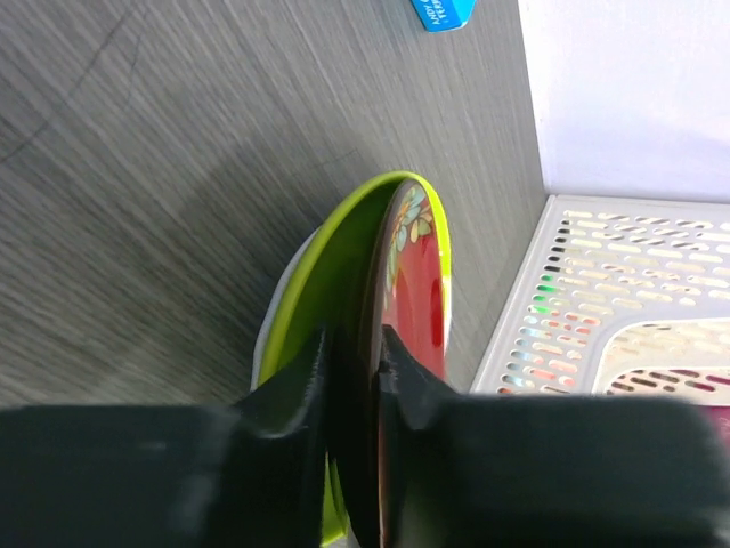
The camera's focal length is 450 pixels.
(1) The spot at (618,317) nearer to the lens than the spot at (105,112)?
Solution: no
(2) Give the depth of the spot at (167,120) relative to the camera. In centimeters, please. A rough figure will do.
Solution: 13
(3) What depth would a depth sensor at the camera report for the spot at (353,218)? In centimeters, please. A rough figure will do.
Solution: 14
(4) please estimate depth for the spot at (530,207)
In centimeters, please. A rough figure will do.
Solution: 43
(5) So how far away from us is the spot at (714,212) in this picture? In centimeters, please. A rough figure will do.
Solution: 39
